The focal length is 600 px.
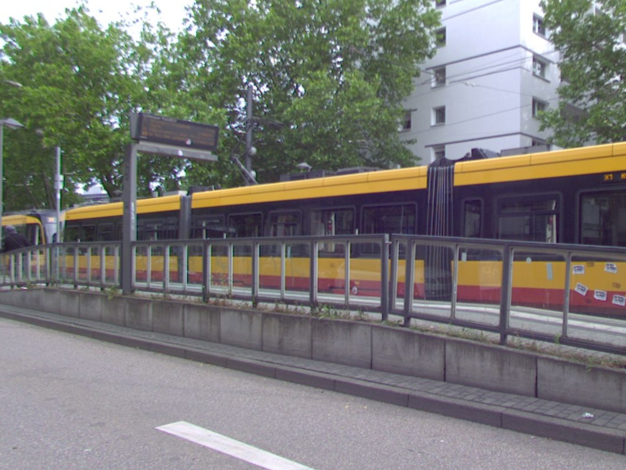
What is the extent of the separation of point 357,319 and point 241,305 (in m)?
2.86

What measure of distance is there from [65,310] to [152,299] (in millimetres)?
3464

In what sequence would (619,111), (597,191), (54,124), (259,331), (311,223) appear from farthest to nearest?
(54,124) → (619,111) → (311,223) → (597,191) → (259,331)

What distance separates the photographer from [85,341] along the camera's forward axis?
10527mm

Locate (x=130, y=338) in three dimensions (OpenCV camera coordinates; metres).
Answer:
(-2.80, 1.58, 9.93)

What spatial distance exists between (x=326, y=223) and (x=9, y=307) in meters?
8.72

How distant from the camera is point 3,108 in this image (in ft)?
150

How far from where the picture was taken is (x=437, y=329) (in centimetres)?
588

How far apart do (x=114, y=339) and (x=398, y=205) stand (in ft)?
22.4

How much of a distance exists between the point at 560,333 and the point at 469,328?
99cm

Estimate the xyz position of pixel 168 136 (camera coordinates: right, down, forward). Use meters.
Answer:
(-2.61, -1.77, 11.69)

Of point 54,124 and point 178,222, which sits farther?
point 54,124

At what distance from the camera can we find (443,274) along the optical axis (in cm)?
1300

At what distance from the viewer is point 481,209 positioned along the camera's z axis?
1479cm

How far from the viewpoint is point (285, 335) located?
7.52m

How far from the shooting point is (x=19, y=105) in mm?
43530

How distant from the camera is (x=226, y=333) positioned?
8.58m

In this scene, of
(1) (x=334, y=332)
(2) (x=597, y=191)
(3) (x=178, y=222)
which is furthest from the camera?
(3) (x=178, y=222)

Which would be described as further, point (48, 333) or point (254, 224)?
point (254, 224)

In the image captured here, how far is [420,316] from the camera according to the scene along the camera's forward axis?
598 centimetres

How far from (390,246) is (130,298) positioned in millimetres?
6051

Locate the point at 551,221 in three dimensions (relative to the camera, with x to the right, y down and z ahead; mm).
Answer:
(5572, -317, 13474)
